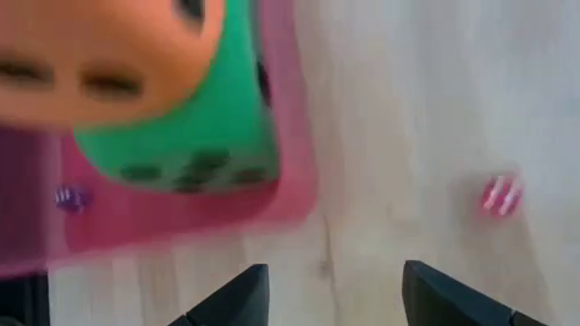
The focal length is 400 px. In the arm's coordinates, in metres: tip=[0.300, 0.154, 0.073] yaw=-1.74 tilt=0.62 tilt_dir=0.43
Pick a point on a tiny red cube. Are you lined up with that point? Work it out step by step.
Tiny red cube: pixel (501, 194)
Spot straight below the gripper: (393, 281)
Offset right in the picture: about 0.047 m
Offset up in the picture: about 0.038 m
Picture right, in the arm's axes = (cos(yaw), sin(yaw)) = (cos(-1.74), sin(-1.74)) = (-0.168, -0.986)
Picture up, in the arm's axes = (-sin(yaw), cos(yaw)) = (0.986, -0.168)
Move = offset right * picture right + offset up * picture up = 0.047 * (-0.168, -0.986) + 0.038 * (0.986, -0.168) = (0.030, -0.053) m
Goal = tip + move = (0.300, 0.154) + (0.030, -0.053) = (0.330, 0.101) m
Length of the move = sqrt(0.030^2 + (-0.053)^2) = 0.061 m
Lined up (within 0.02 m)? 0.061 >= 0.02, so no
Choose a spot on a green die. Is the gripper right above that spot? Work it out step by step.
Green die: pixel (187, 134)
Spot straight below the gripper: (393, 281)
Offset right in the picture: about -0.054 m
Offset up in the picture: about 0.050 m
Picture right, in the arm's axes = (cos(yaw), sin(yaw)) = (cos(-1.74), sin(-1.74)) = (-0.168, -0.986)
Picture up, in the arm's axes = (-sin(yaw), cos(yaw)) = (0.986, -0.168)
Move = offset right * picture right + offset up * picture up = -0.054 * (-0.168, -0.986) + 0.050 * (0.986, -0.168) = (0.058, 0.045) m
Goal = tip + move = (0.300, 0.154) + (0.058, 0.045) = (0.358, 0.199) m
Length of the move = sqrt(0.058^2 + 0.045^2) = 0.073 m
Lined up (within 0.02 m)? 0.073 >= 0.02, so no
